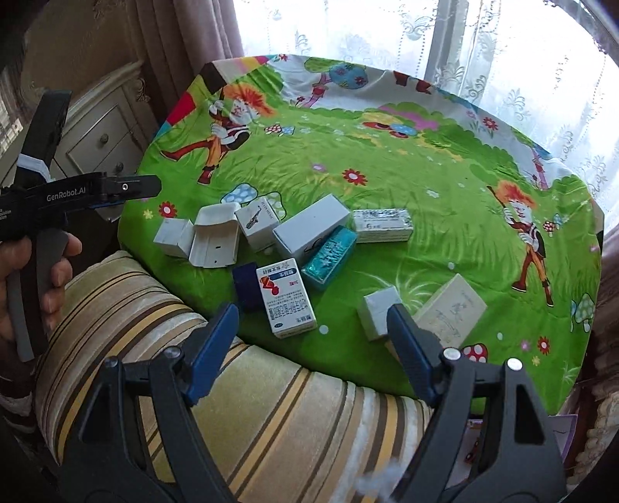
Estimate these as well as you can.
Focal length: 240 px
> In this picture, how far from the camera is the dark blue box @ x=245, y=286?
Around 235mm
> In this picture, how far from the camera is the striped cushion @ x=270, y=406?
Around 147mm
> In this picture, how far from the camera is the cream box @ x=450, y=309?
Around 191mm
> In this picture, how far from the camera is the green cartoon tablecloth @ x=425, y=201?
Around 325mm
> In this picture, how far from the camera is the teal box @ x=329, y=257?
Around 244mm
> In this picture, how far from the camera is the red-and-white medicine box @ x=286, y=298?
Around 214mm
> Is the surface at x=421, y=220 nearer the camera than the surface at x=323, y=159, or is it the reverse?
The surface at x=421, y=220
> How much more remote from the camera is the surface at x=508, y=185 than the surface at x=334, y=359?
Around 142mm
